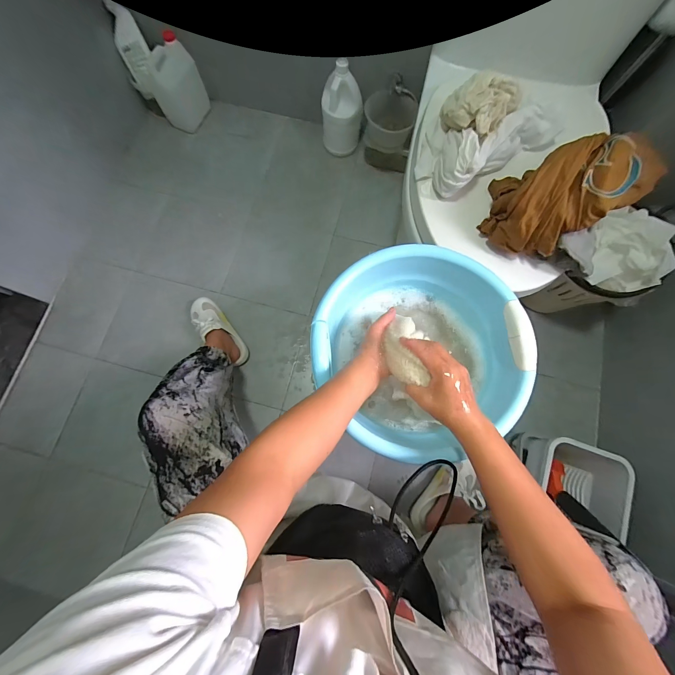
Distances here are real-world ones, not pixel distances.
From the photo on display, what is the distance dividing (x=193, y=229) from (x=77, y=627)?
1.139m

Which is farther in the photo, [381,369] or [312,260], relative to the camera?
[312,260]

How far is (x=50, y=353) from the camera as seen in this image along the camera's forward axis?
919 millimetres

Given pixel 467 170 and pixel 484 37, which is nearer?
pixel 467 170

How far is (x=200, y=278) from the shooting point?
40.18 inches

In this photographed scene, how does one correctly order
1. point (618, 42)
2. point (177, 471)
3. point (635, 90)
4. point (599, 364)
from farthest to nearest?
point (599, 364) → point (635, 90) → point (618, 42) → point (177, 471)

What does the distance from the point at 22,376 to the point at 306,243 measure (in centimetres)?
98.3

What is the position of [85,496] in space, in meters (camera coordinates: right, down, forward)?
(-0.722, 0.456, 0.856)

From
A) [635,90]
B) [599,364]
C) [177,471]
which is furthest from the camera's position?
[599,364]

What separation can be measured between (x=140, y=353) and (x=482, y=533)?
1.041 m

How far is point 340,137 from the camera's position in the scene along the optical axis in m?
1.010

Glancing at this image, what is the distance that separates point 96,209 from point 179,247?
0.339m

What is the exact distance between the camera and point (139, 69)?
1.009m

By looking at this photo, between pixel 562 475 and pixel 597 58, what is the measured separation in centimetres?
96.0

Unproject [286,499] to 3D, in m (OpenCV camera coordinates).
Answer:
(-0.052, 0.164, 0.302)

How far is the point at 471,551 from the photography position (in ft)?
1.520

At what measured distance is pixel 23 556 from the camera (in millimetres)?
783

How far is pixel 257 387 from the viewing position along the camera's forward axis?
0.916 m

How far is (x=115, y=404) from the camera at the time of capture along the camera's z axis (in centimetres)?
92.2

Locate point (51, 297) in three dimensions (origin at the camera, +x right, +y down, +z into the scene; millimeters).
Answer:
(-960, -136, 1001)

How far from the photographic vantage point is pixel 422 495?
803 millimetres

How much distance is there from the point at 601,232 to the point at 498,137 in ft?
1.332
